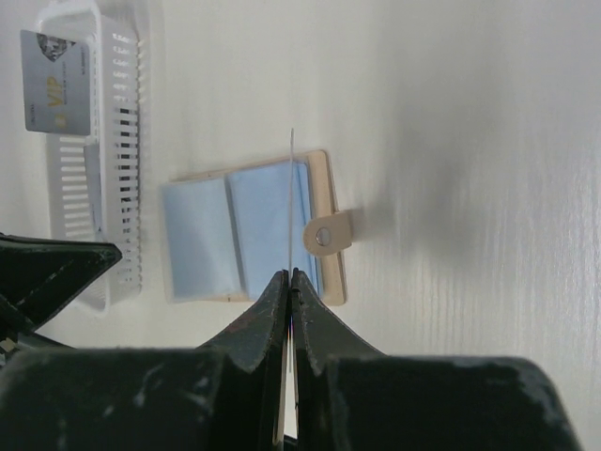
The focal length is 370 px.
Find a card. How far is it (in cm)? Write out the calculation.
Location: (54, 63)
Endpoints: (55, 37), (55, 132)
Size in pixels = 132 - 37 = 95 px
Actual size ~ 8.8 cm
Depth = focal length * actual size / size in pixels = 370 * 8.8 / 95 = 34.3 cm
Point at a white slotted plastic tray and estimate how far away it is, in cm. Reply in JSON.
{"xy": [76, 19], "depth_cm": 32.5}
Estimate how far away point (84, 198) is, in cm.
39.6
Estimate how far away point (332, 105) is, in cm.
22.9
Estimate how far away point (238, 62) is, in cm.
26.3
